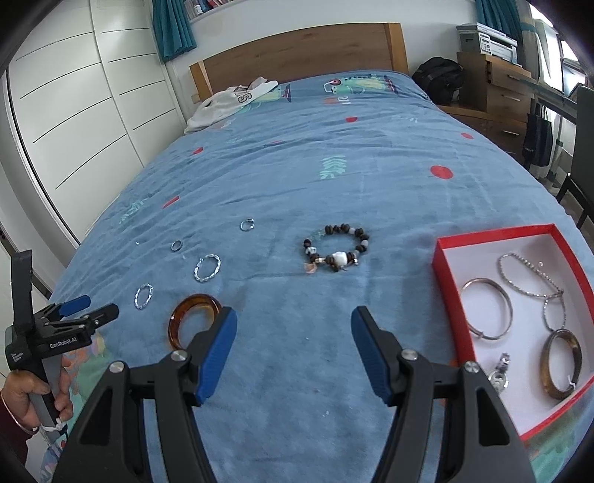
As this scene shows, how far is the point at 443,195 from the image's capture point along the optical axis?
0.278 metres

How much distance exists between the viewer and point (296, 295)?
0.219 metres

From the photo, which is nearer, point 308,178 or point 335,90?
point 308,178

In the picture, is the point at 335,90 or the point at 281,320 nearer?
the point at 281,320

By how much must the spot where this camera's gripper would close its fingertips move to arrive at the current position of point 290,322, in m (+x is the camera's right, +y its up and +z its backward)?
(-0.004, -0.029, -0.071)

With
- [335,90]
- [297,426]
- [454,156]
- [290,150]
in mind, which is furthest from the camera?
[335,90]

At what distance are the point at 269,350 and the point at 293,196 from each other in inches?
9.24

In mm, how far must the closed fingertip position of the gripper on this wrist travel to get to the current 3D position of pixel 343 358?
73

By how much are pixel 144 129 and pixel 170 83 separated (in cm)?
58.4

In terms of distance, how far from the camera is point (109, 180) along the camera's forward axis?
95.1cm

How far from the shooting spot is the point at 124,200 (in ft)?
2.039

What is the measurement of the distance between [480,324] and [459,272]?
6.3cm

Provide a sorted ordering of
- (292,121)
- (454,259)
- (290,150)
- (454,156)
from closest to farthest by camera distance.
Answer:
(454,259), (454,156), (290,150), (292,121)

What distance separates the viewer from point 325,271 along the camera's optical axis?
0.765 ft

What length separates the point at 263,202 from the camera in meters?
0.352

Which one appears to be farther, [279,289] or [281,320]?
[279,289]

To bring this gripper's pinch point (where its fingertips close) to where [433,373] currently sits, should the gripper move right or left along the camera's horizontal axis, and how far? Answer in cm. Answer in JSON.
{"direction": "right", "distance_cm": 4.7}

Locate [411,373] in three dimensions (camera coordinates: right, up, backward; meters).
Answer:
(0.040, -0.041, -0.062)

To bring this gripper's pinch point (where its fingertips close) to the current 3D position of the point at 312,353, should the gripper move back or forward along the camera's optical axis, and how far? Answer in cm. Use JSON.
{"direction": "forward", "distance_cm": 4.7}

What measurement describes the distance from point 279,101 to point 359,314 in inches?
48.50

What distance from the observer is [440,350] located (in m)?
0.145

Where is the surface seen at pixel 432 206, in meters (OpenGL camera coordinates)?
(0.190, 0.061, -0.268)

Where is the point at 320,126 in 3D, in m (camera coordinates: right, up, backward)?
(0.077, 0.362, -0.593)

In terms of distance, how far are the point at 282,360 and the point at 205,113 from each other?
144.8 cm

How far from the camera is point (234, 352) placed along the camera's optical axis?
7.55 inches

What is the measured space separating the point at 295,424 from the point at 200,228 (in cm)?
30.4

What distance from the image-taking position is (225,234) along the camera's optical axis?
12.38 inches
